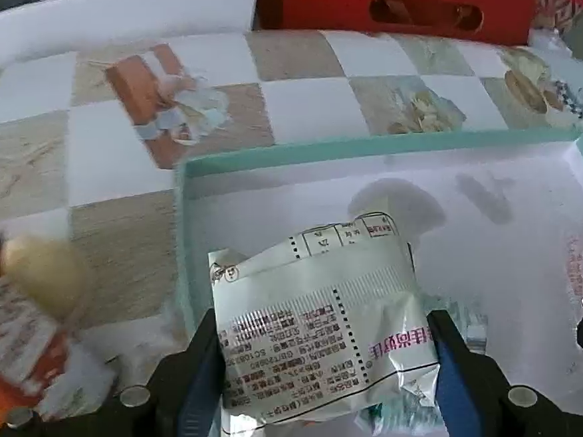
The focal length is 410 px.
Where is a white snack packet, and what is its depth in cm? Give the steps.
Pixel: (320, 319)
Edge pixels: (225, 362), (423, 312)
Size in pixels = sqrt((423 - 225)**2 + (362 - 312)**2) = 204 px
True size ~ 5.2 cm
Depth = focal length * true size / size in pixels = 410 * 5.2 / 204 = 10.5 cm
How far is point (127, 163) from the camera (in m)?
0.204
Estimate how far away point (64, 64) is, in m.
0.221
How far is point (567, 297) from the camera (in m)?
0.220
